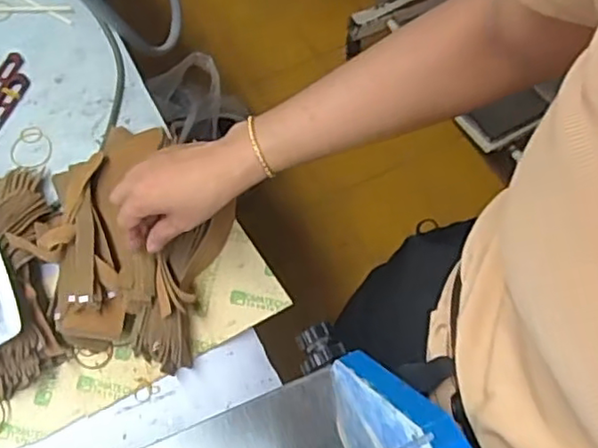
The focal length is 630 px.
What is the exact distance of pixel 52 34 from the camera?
76.1 centimetres

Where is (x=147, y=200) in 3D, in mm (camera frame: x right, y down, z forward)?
(-123, -19, 497)

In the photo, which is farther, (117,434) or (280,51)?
(280,51)

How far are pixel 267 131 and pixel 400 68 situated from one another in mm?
101

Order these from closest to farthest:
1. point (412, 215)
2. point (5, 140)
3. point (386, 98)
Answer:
point (386, 98) → point (5, 140) → point (412, 215)

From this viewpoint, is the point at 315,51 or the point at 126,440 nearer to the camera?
the point at 126,440

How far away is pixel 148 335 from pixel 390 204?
42.58 inches

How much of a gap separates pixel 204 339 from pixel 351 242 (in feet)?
3.26

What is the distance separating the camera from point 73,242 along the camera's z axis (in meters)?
0.55

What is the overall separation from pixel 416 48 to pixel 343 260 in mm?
1132

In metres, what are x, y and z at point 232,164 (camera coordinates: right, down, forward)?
(-0.053, -0.045, 0.488)

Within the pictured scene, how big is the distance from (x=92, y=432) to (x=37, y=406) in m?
0.06

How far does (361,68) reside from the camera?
46.7 cm

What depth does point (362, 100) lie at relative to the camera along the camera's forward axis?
46.6cm

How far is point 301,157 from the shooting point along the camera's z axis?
484 mm

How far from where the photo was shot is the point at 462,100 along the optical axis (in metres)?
0.47

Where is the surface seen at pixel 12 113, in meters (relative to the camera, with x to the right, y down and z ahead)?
(-0.333, -0.130, 0.697)

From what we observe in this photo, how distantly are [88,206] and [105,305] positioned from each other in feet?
0.32

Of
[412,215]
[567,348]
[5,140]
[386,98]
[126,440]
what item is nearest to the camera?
[567,348]

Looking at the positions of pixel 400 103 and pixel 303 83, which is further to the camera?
pixel 303 83

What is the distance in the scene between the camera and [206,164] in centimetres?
49.1

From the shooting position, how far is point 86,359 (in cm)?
57.1

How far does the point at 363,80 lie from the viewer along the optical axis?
0.46 metres
